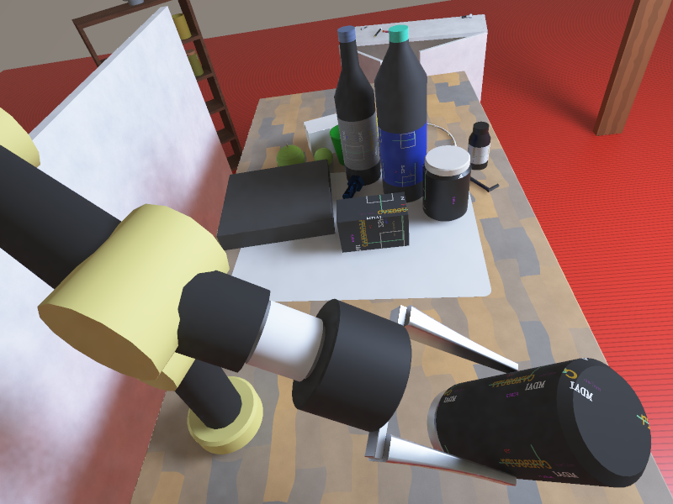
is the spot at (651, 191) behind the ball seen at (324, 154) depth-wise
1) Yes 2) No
1

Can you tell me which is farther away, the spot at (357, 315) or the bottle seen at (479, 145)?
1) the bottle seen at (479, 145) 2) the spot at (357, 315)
1

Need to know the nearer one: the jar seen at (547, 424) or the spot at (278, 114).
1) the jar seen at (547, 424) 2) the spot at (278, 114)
1

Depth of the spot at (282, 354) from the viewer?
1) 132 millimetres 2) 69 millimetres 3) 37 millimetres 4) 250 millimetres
4

